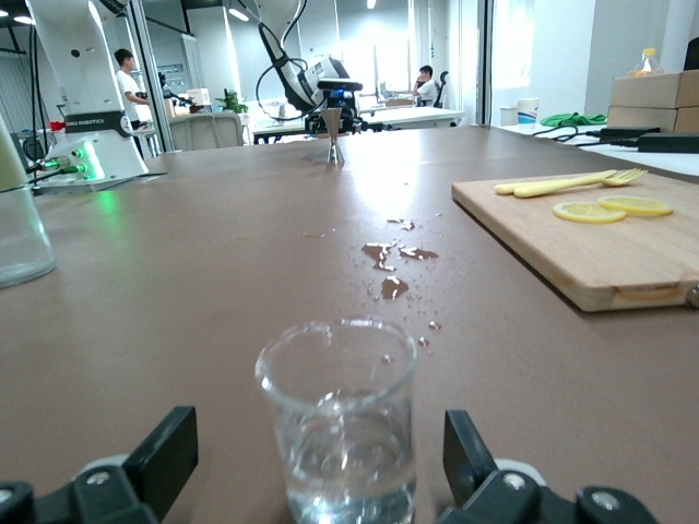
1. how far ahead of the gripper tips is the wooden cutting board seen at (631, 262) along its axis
Around 11.5 cm.
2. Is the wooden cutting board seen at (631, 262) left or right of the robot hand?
Right.
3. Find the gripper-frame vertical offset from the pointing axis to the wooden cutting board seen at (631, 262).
Up 4.7 cm.
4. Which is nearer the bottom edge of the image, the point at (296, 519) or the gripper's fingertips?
The point at (296, 519).
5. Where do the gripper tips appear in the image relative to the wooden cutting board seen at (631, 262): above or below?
Below.
